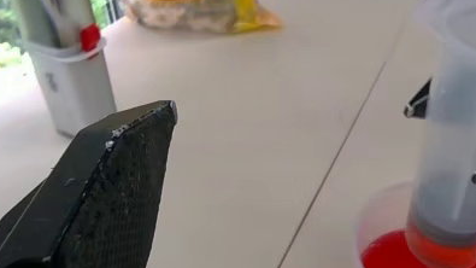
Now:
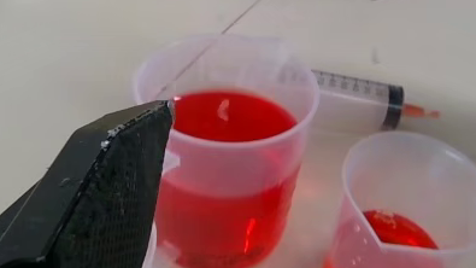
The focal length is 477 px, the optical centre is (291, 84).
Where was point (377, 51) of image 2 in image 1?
out of view
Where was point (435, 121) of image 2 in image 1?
out of view
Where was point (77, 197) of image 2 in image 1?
on the gripper
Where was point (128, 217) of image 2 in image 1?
on the gripper
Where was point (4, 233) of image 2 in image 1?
on the gripper
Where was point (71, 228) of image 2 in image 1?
on the gripper
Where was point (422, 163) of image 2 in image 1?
out of view
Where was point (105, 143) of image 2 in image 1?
on the gripper
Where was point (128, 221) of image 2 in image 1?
on the gripper
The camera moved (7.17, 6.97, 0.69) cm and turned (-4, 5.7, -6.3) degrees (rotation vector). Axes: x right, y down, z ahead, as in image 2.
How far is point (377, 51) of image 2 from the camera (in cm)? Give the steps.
Match in image 1: out of view, so can't triangulate
Depth ≈ 47.8 cm
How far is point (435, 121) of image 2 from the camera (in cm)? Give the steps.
Match in image 1: out of view, so can't triangulate
Depth ≈ 40.4 cm
